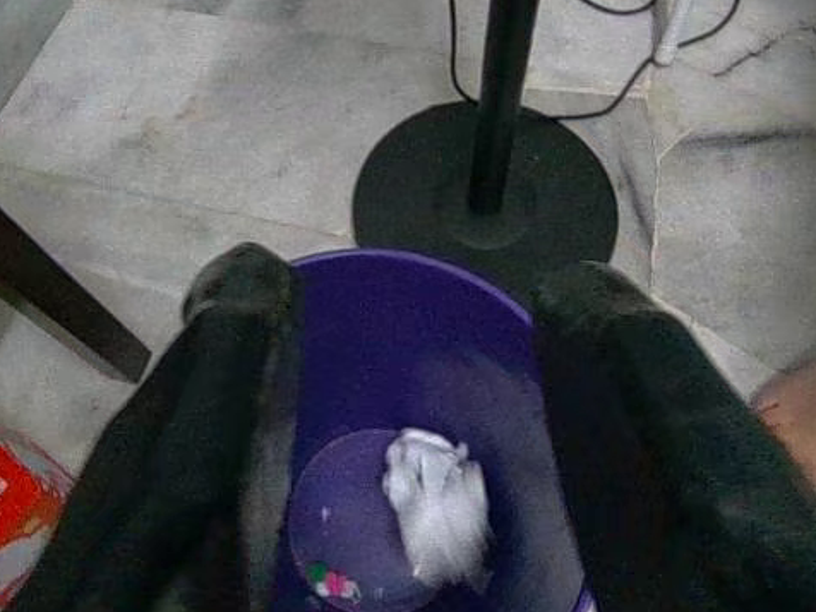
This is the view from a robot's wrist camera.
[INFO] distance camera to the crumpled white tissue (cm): 60.7
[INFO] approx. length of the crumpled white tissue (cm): 12.4
